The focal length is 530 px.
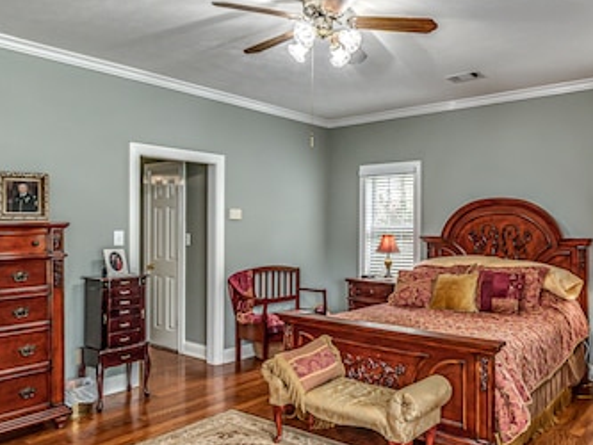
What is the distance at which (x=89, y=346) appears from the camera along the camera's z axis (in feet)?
14.5

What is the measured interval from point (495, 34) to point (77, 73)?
128 inches

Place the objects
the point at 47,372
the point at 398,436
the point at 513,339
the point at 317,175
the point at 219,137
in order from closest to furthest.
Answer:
the point at 398,436
the point at 513,339
the point at 47,372
the point at 219,137
the point at 317,175

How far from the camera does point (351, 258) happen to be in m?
6.47

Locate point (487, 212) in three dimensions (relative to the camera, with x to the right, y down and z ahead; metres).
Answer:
(1.94, -0.10, 5.22)

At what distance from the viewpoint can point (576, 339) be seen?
13.3ft

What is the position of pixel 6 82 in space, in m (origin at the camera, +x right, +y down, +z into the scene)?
(-2.07, -1.00, 4.20)

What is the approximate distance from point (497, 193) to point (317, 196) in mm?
2260

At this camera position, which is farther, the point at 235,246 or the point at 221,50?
the point at 235,246

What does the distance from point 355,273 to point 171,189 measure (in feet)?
7.63

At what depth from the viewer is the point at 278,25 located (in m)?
3.77

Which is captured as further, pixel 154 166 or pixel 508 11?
pixel 154 166

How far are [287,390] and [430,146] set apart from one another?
3511 millimetres

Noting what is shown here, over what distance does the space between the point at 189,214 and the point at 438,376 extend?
3.70m

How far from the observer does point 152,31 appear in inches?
154

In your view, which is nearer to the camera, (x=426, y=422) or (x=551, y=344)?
(x=426, y=422)

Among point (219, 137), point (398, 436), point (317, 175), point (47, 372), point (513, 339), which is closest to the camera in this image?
point (398, 436)

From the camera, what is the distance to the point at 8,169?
164 inches

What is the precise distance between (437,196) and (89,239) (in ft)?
11.3

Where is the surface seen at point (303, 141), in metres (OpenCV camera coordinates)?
(0.11, -0.96, 6.48)

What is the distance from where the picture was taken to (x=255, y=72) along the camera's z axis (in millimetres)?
4755

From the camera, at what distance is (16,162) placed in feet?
13.9

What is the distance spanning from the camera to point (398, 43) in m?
3.92
